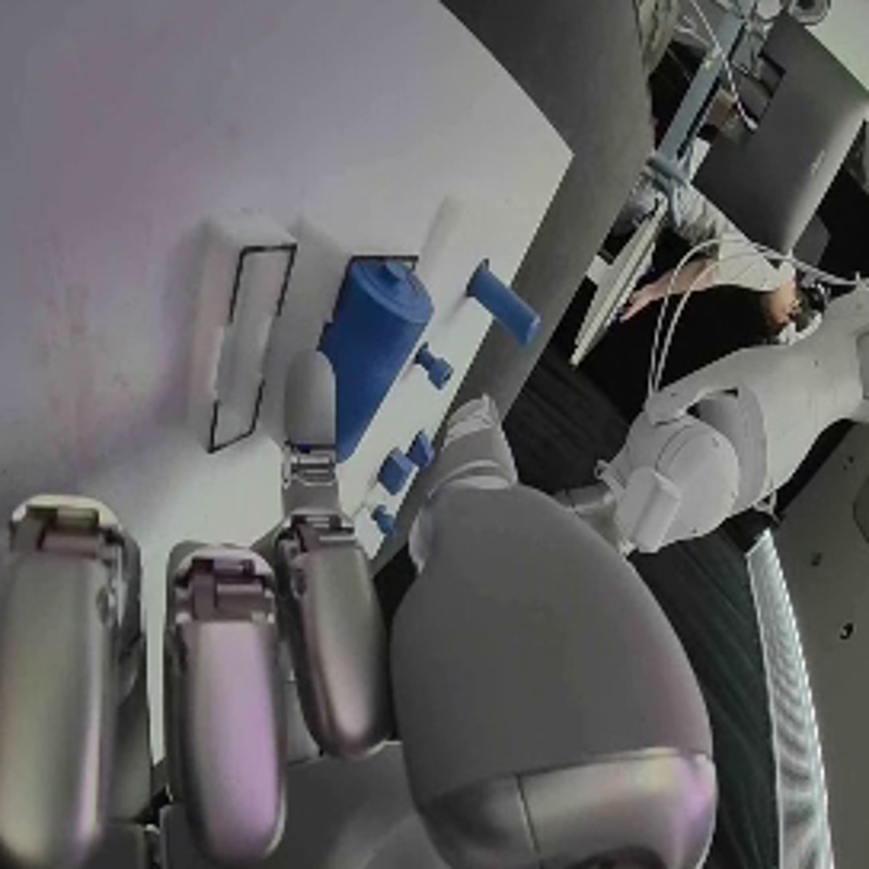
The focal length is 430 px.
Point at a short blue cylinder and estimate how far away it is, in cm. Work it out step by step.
Pixel: (381, 311)
Opposite edges: (322, 332), (394, 373)
Span in pixels = √((394 − 322)² + (373 − 332)²) = 83 px
Real span ≈ 2.6 cm
Depth = focal length × real span ÷ span in pixels = 430 × 2.6 ÷ 83 = 13.5 cm
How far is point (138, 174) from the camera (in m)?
0.073
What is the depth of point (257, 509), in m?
0.200
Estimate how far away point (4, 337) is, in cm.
6.7
